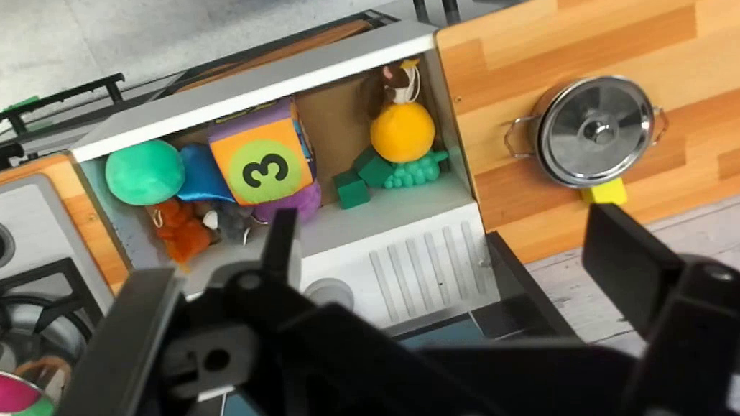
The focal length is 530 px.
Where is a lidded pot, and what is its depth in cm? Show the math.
Pixel: (596, 131)
Endpoints: (543, 169), (638, 85)
Apparent size = sqrt((638 - 543)**2 + (169 - 85)**2) = 127 px
Physical size ~ 9.7 cm
Depth = focal length * physical size / apparent size = 530 * 9.7 / 127 = 40.5 cm
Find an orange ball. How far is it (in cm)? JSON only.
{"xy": [402, 133], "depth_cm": 48.7}
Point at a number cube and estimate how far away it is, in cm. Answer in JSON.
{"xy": [262, 162], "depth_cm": 46.3}
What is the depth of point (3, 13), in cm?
90.4
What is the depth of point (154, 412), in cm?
8.1
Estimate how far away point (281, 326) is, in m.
0.099
